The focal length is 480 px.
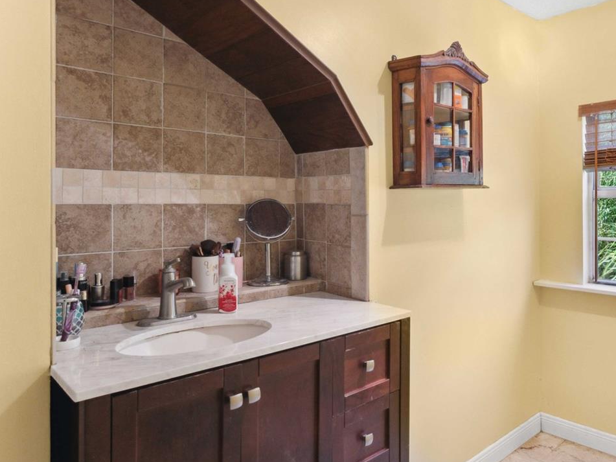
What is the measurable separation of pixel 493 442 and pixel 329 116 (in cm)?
194

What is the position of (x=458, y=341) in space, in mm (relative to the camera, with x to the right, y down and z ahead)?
(762, 554, 2319)

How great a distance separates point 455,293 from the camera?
230 centimetres

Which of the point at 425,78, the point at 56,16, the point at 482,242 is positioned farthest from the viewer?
the point at 482,242

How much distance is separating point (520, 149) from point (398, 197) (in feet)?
3.42

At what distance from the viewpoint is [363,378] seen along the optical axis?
1616 mm

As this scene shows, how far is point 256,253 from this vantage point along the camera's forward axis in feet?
6.92

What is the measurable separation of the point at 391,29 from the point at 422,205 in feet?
2.60

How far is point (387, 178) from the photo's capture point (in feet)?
6.62

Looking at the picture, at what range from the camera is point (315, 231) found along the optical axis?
7.10ft

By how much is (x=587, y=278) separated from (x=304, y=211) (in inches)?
67.4

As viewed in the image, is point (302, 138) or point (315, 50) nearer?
point (315, 50)

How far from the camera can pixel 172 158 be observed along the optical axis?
6.22 ft

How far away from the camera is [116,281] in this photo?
1.75 metres

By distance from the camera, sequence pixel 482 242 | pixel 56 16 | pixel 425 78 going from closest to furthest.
1. pixel 56 16
2. pixel 425 78
3. pixel 482 242

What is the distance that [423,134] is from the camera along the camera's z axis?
6.27 feet

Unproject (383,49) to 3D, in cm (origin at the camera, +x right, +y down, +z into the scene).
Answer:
(33, -78, 200)

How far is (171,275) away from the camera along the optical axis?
1.73 meters

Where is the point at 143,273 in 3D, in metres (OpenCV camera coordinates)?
(-0.57, 0.15, 1.86)

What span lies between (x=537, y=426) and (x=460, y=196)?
157 cm

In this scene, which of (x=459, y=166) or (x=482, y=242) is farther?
(x=482, y=242)

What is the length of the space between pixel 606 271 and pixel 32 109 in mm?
2744

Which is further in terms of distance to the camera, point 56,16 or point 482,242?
point 482,242
